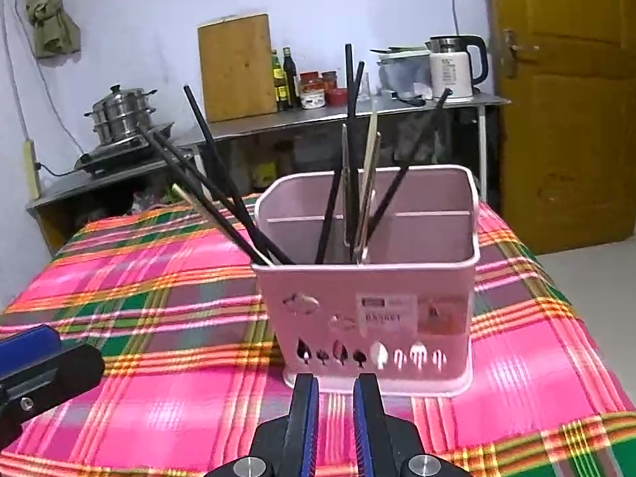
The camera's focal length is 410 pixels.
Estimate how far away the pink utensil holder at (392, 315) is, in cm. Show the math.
Physical size ≈ 13.6 cm
Opposite edges: (259, 280), (474, 280)
Size in the image = 474 - 259 = 215 px
Depth = focal length × physical size / size in the image = 410 × 13.6 / 215 = 25.9 cm
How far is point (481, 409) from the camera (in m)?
0.265
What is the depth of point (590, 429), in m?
0.223
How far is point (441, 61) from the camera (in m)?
1.190
